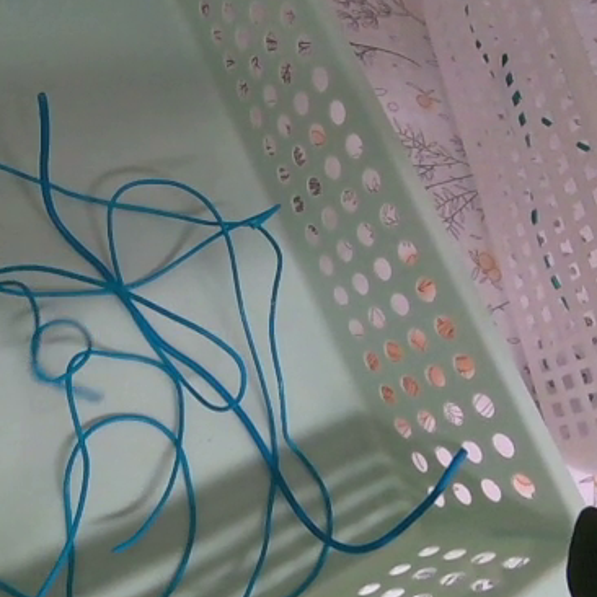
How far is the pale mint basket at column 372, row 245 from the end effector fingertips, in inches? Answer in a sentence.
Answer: The straight-line distance between the gripper tips and the pale mint basket at column 372, row 245 is 6.4in.
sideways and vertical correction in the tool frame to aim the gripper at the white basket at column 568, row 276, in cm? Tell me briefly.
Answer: It's 13.3cm to the right and 3.2cm down.
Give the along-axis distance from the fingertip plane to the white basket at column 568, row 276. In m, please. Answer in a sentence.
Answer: The axial distance from the jaws to the white basket at column 568, row 276 is 0.176m.
